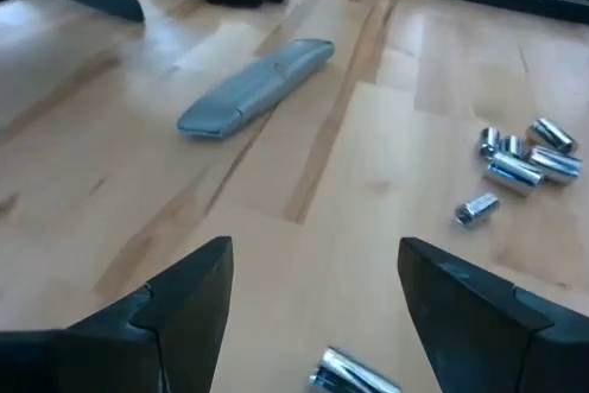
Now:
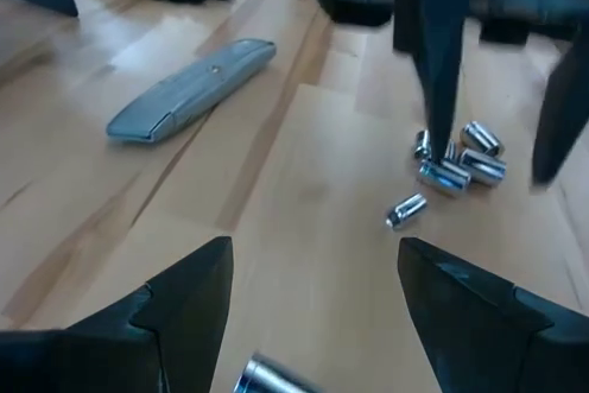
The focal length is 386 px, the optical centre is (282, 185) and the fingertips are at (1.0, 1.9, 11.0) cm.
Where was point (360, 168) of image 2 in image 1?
[424, 165]
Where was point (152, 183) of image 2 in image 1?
[222, 175]
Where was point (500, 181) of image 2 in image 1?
[575, 178]
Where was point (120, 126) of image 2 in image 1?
[190, 121]
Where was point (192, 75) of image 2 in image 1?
[255, 73]
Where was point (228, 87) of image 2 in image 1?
[290, 84]
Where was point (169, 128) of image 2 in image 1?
[235, 124]
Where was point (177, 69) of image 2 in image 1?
[240, 68]
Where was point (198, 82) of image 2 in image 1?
[262, 79]
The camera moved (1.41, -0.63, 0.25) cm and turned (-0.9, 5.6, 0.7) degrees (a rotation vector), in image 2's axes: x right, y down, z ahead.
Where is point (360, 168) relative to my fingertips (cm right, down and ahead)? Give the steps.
In image 1: (424, 165)
Lens distortion: small
Corrected for the turn = (424, 165) rotated by (0.9, -5.6, -0.7) degrees = (382, 158)
Disparity in x = 382 - 360 = 22 px
Pixels from centre = 382 - 282 = 100 px
Depth = (focal length * move right - pixels from centre * move ahead) / disparity = (386 * 1.41 - 100 * 0.25) / 22 = (544.26 - 25) / 22 = 519.26 / 22 = 23.6 cm
Right of the camera = (x - centre x) * depth / focal length = (360 - 282) * 23.6 / 386 = 4.8 cm
Down from the camera = (y - centre y) * depth / focal length = (168 - 185) * 23.6 / 386 = -1.0 cm
From the fingertips = (right, down, depth) - fingertips = (4.8, -1.0, 23.6) - (1.0, 1.9, 11.0) = (3.8, -2.9, 12.6) cm
Would the fingertips close on that exact spot? no
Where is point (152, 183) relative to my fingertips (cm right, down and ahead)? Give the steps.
In image 1: (222, 175)
Lens distortion: small
Corrected for the turn = (222, 175) rotated by (0.9, -5.6, -0.7) degrees = (182, 170)
Disparity in x = 182 - 152 = 30 px
Pixels from centre = 182 - 282 = -100 px
Depth = (focal length * move right - pixels from centre * move ahead) / disparity = (386 * 1.41 - (-100) * 0.25) / 30 = (544.26 - (-25)) / 30 = 569.26 / 30 = 19.0 cm
Right of the camera = (x - centre x) * depth / focal length = (152 - 282) * 19.0 / 386 = -6.4 cm
Down from the camera = (y - centre y) * depth / focal length = (183 - 185) * 19.0 / 386 = -0.1 cm
From the fingertips = (right, down, depth) - fingertips = (-6.4, -0.1, 19.0) - (1.0, 1.9, 11.0) = (-7.4, -2.0, 8.0) cm
Would the fingertips close on that exact spot? no
